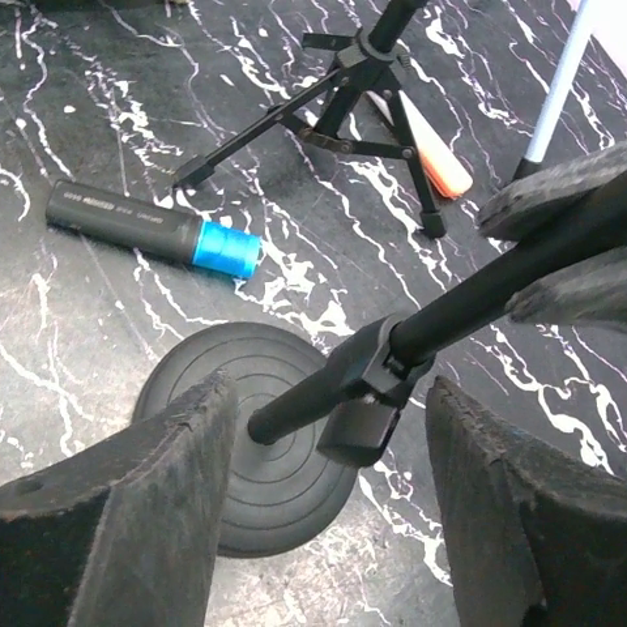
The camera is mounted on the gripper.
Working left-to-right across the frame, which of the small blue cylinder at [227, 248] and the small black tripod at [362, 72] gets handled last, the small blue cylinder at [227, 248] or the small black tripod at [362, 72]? the small black tripod
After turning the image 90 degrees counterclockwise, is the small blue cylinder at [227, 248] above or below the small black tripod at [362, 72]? below
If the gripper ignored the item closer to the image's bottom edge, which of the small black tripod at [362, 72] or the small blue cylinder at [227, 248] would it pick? the small black tripod
